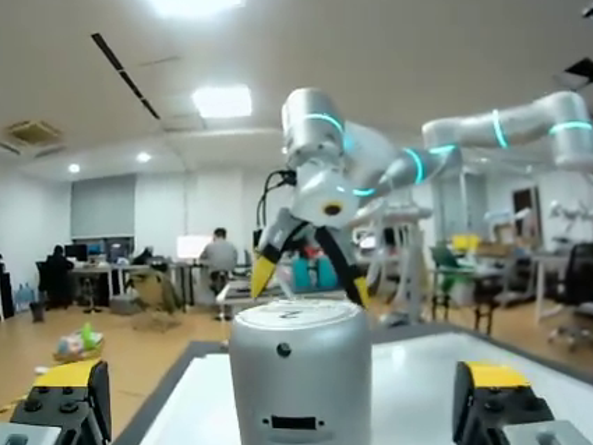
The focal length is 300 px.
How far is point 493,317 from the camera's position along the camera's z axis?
2.834 metres

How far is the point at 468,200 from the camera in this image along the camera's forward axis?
4428mm

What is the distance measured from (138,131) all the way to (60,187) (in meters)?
2.578

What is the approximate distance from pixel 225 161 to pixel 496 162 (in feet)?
15.678

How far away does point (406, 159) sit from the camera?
621 mm

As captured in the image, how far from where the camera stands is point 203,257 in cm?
386.8

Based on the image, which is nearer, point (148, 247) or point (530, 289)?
point (530, 289)

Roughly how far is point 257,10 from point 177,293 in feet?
10.787

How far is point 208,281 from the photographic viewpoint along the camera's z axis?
4.326 meters

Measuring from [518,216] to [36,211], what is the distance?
8.396 m

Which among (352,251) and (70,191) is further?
(70,191)

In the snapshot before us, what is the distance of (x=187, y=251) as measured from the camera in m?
4.484

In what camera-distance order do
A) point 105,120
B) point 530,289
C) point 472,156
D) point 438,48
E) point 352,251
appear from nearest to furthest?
1. point 352,251
2. point 438,48
3. point 105,120
4. point 530,289
5. point 472,156

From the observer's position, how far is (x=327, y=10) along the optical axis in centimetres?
176.6

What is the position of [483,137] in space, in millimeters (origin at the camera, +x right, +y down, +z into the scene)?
(479, -224, 628)

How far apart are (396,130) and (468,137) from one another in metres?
3.716

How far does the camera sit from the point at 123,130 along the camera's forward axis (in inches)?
130.17

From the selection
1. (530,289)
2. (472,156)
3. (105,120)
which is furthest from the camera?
(472,156)

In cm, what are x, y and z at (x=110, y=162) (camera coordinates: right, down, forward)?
(-310.1, -105.3, 420.6)

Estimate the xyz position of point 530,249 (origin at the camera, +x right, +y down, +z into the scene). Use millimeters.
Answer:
(3469, 334, 3349)

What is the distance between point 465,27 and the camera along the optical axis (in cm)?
171.3

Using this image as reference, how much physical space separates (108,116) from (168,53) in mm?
1410

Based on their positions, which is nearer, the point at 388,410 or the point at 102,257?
the point at 388,410
